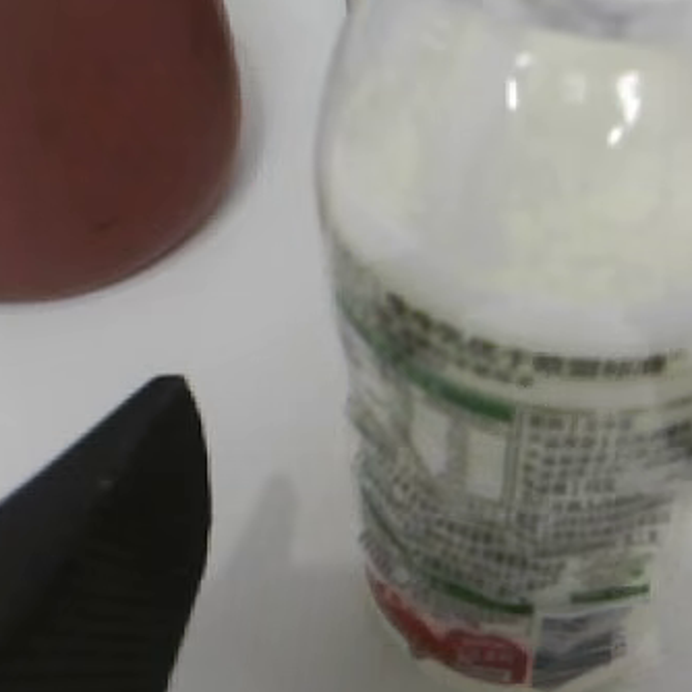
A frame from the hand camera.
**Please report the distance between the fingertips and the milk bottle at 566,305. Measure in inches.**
1.5

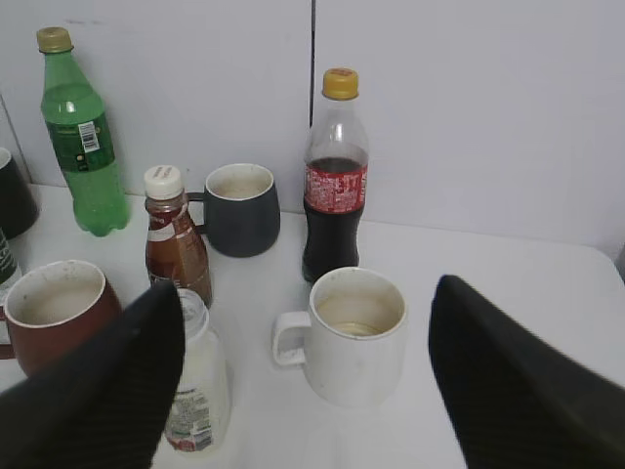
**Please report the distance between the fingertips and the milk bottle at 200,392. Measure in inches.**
9.2

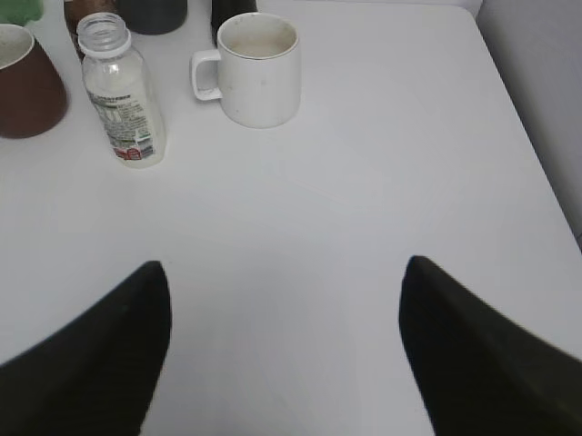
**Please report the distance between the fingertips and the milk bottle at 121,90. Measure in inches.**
12.0

